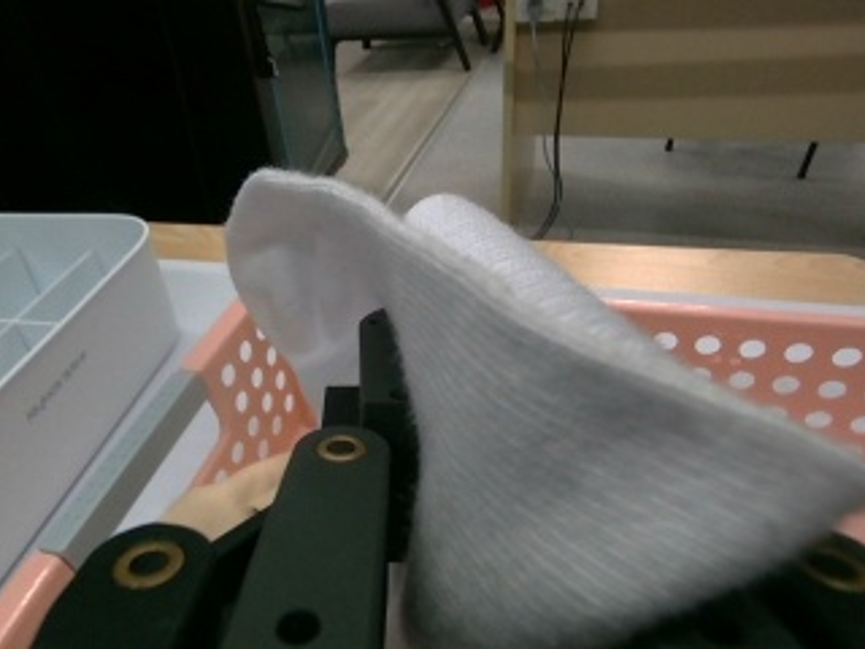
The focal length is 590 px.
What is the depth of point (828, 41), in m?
1.126
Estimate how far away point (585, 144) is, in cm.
213.0
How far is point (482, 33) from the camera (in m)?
3.305
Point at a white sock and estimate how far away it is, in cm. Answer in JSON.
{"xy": [536, 406], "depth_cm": 6.5}
